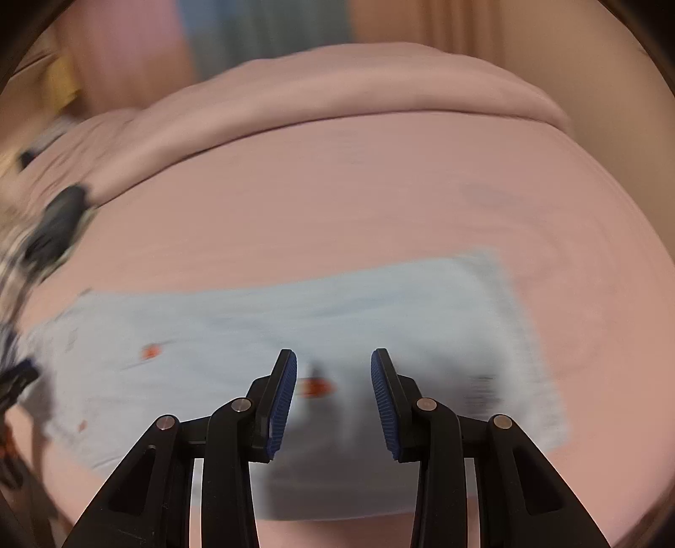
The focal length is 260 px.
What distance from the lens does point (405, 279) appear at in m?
0.17

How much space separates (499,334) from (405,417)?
0.10 metres

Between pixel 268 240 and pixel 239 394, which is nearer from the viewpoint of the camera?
pixel 239 394

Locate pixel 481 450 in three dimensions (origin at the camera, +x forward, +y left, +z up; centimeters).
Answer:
(6.1, -4.6, -5.2)

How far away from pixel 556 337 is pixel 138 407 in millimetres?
312

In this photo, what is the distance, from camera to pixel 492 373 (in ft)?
0.41

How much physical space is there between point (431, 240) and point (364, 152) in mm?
169

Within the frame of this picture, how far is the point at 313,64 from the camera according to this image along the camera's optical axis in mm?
420

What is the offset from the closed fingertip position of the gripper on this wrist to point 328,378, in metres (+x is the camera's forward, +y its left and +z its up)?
(0.013, 0.007, -0.017)

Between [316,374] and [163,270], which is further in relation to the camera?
[163,270]

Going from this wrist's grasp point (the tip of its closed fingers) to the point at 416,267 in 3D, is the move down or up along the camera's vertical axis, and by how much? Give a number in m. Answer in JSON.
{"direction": "up", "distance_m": 0.050}

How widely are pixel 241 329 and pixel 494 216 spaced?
23.4cm

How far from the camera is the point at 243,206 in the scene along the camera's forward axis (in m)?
0.27

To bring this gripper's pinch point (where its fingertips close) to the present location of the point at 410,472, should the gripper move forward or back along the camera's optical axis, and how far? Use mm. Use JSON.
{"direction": "back", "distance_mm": 23}

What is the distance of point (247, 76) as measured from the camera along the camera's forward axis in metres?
0.54

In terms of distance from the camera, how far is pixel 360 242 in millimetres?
202

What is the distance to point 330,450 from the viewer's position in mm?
119

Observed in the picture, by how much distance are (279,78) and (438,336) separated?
556 millimetres

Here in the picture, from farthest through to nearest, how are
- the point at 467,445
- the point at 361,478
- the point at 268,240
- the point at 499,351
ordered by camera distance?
the point at 268,240, the point at 499,351, the point at 361,478, the point at 467,445

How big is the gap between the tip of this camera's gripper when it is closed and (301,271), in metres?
0.09

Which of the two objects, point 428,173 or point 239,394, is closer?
point 239,394

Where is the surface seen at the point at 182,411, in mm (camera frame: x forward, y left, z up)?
(138, 106, -86)

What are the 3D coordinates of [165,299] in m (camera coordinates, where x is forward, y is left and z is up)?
(0.202, 0.162, -0.013)

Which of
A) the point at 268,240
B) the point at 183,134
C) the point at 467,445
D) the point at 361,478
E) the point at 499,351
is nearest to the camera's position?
the point at 467,445

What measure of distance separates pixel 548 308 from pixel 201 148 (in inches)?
22.80

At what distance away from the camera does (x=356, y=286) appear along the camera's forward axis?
0.18 meters

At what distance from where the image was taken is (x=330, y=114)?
37.4 centimetres
